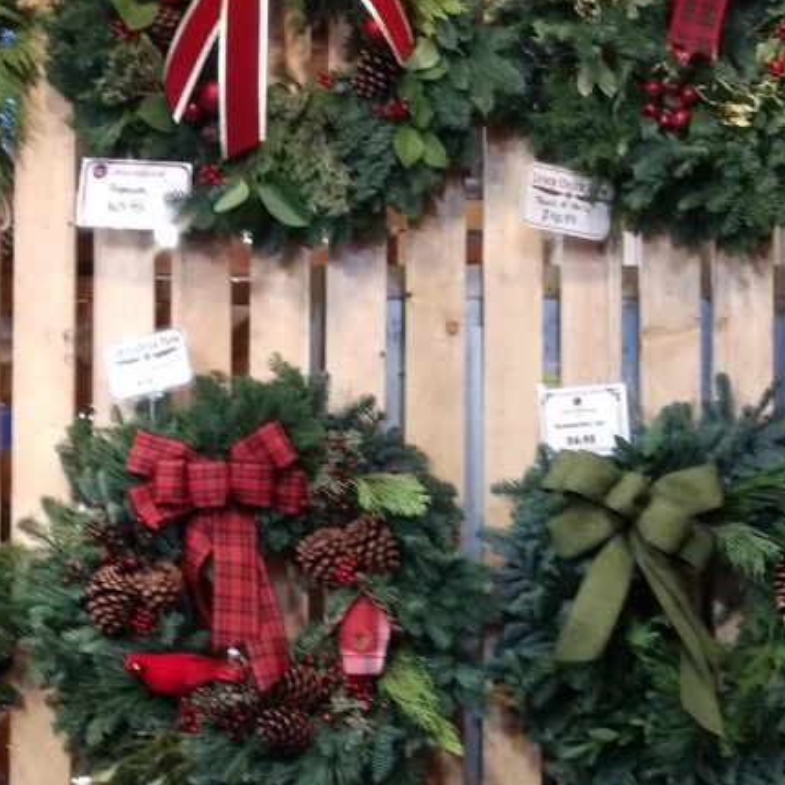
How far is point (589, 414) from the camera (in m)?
2.43
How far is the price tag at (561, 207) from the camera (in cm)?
243.2
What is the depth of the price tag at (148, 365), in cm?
243.0
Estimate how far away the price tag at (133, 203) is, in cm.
242.8
